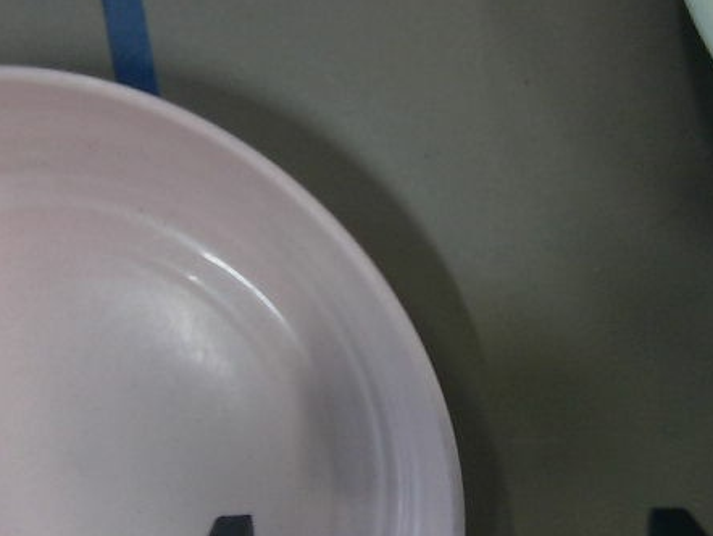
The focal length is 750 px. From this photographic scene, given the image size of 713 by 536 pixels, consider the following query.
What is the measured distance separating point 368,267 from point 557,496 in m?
0.077

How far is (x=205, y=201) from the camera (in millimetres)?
184

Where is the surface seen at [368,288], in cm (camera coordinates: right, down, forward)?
(0.3, 0.5, 17.3)

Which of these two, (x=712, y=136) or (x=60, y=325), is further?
(x=60, y=325)

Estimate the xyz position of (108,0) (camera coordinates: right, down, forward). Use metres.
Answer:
(-0.059, -0.064, 0.181)

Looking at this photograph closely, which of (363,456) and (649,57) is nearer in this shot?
(649,57)

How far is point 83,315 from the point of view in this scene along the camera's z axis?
0.196 m

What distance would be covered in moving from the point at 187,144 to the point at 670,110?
0.110 m

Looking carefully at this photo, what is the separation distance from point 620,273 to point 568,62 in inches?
2.01

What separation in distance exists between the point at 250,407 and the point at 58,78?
90 mm

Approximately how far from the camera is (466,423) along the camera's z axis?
18.7cm

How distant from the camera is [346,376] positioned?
0.187 meters

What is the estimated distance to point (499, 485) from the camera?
0.189 meters

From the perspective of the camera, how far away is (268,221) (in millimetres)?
182

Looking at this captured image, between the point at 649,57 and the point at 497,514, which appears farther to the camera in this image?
the point at 497,514

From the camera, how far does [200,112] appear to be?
18.3 cm

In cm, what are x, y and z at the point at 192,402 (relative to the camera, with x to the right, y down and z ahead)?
(-4.2, 3.5, 19.5)

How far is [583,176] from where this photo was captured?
17.3cm

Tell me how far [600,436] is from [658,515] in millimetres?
41

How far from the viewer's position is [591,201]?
0.173 metres

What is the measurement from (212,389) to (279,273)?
0.117ft
